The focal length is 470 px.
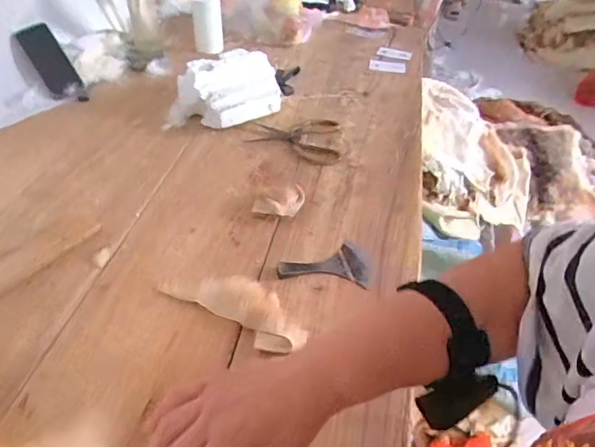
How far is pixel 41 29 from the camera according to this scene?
0.936 metres

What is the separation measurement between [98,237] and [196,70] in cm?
39.1

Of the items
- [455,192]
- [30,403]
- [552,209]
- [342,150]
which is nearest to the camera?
[30,403]

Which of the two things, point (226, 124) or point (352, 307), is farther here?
point (226, 124)

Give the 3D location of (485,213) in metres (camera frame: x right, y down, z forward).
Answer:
(0.566, -0.031, 1.458)

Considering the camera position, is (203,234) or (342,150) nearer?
(203,234)

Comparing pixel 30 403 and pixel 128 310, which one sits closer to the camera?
pixel 30 403

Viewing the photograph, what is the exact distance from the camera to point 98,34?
103.6 centimetres

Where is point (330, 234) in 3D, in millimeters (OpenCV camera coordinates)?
(48, 17, 696)

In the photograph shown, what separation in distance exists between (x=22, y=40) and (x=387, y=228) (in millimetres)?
814

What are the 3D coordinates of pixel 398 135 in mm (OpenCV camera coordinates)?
(188, -164, 892)

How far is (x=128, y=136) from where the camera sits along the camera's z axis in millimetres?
833

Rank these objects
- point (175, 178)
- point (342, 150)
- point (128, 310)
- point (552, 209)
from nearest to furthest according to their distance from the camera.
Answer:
1. point (128, 310)
2. point (175, 178)
3. point (342, 150)
4. point (552, 209)

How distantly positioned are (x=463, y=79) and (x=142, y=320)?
2490 mm

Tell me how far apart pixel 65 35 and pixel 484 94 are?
6.835 ft

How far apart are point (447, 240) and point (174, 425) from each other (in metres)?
1.167

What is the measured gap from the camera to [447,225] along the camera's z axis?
141.7cm

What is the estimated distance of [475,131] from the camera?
4.621 feet

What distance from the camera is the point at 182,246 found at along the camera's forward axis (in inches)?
24.13

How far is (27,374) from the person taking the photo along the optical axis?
0.489 metres

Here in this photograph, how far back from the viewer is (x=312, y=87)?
0.988 meters

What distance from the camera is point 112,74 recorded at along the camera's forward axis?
1.007m

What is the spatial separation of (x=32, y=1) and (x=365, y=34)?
79.6 cm
